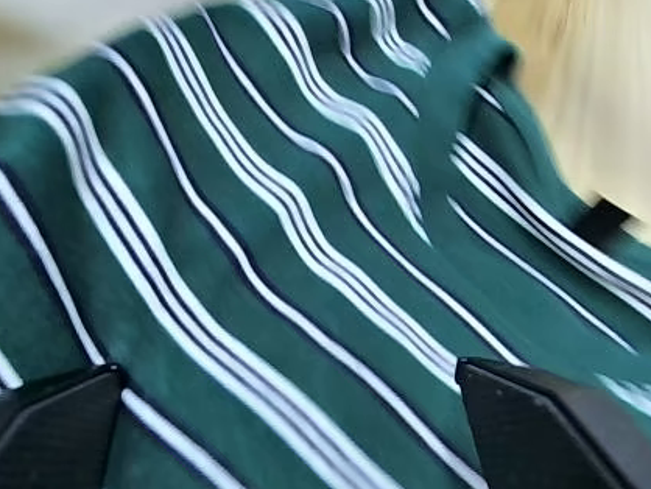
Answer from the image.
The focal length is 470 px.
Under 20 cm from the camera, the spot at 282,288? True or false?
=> True
